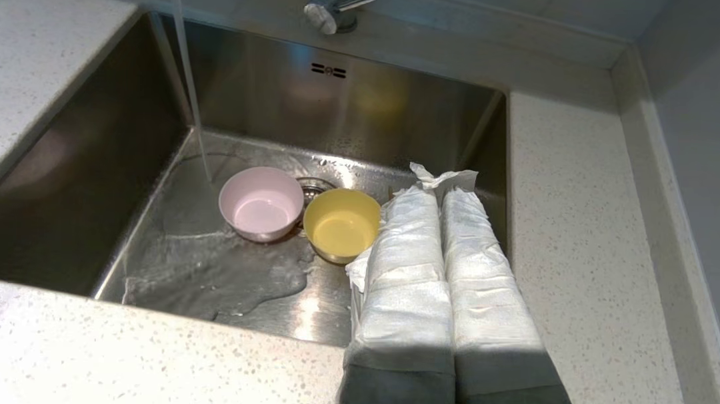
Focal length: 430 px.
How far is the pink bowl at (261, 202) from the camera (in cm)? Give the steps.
Physical size ≈ 12.0 cm
Edges: (227, 181), (294, 223)
Size in the image = √((294 - 227)² + (223 - 181)²) = 79 px
Depth = focal length · physical size / size in the image = 430 · 12.0 / 79 = 65.3 cm
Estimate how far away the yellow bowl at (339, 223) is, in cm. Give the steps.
Physical size ≈ 11.5 cm
Edges: (315, 249), (368, 195)
Size in the image = √((368 - 315)² + (249 - 195)²) = 76 px
Depth = focal length · physical size / size in the image = 430 · 11.5 / 76 = 65.1 cm
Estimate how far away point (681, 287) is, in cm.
41.6
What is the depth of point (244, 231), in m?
0.617
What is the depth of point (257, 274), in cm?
62.0
